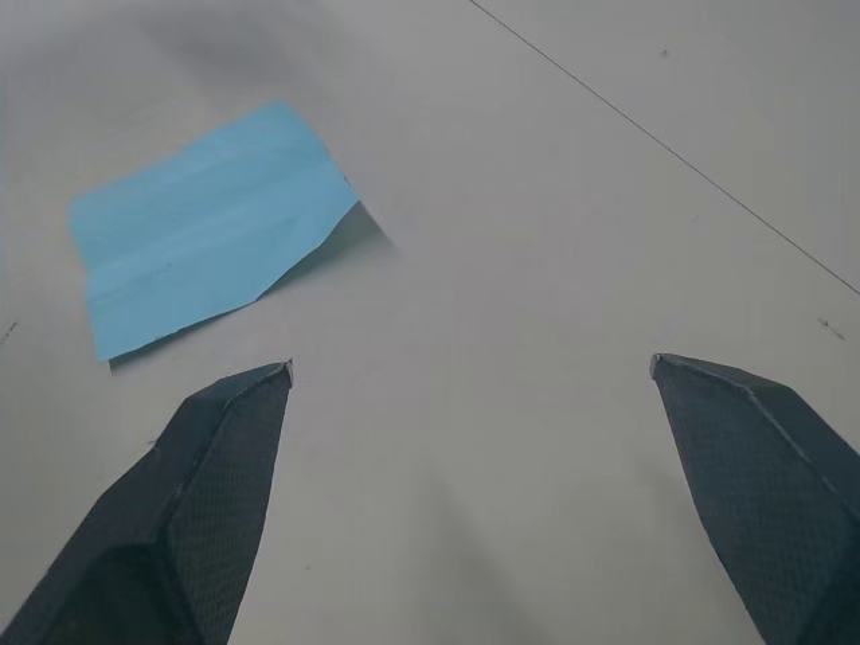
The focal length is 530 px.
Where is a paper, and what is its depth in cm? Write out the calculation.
Location: (183, 241)
Opposite edges: (87, 289), (335, 166)
Apparent size = sqrt((335 - 87)^2 + (289 - 166)^2) = 277 px
Physical size: about 12.7 cm
Distance from the camera = focal length * physical size / apparent size = 530 * 12.7 / 277 = 24.3 cm
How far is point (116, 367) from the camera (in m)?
0.219
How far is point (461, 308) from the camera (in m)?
0.213
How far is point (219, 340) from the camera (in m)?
0.219
